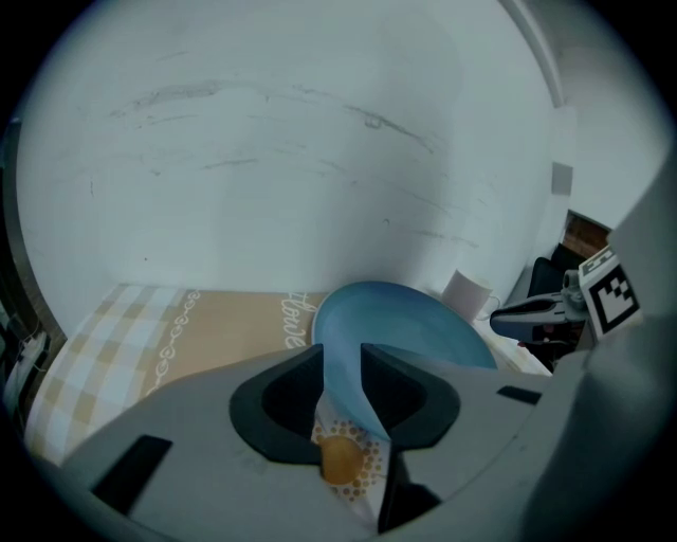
Operator: Ranking the point at (266, 175) and the point at (341, 252) by distance from the camera, which comes out farther?
Robot: The point at (341, 252).
Operator: How much distance separates the camera from the point at (462, 156) (mm)?
Robot: Maybe 238 mm.
Operator: What depth does the camera see the point at (440, 174) at (mm)?
Robot: Roughly 244 mm from the viewpoint.
Operator: Now find how far the point at (312, 272) is from the point at (440, 174). In mm, please.
Robot: Around 294 mm.
Operator: please estimate depth for the point at (307, 174)
In mm, please.
Robot: Looks like 187 mm.
Operator: Estimate depth: the point at (312, 272). In mm, please.
Robot: It's 254 mm away.
